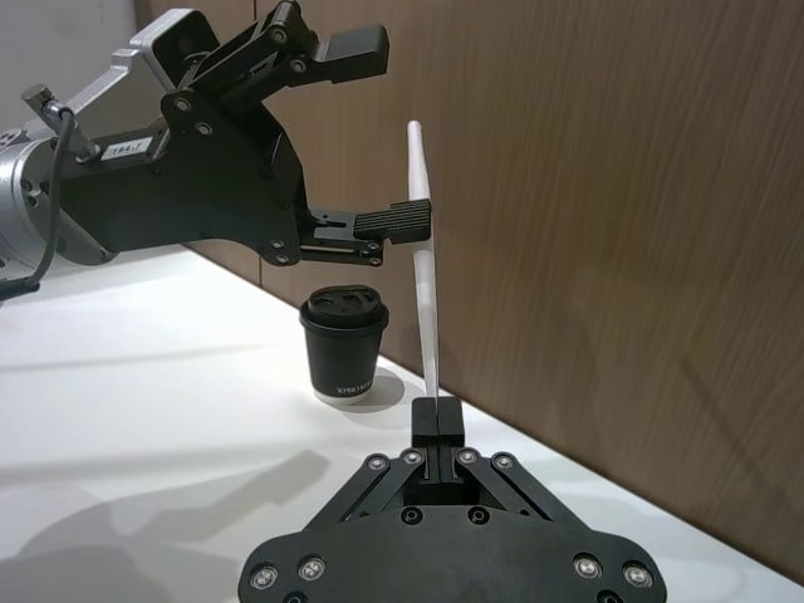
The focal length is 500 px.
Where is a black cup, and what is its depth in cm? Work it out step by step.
Position in the image: (343, 346)
Opposite edges: (344, 285), (344, 397)
Span in pixels = 397 - 285 = 112 px
True span: about 11.3 cm
Depth = focal length * true span / span in pixels = 500 * 11.3 / 112 = 50.4 cm
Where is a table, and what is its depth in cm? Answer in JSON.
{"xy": [151, 377], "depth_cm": 52.0}
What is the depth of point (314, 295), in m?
0.498
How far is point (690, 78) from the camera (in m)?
0.324
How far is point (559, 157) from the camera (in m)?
0.397
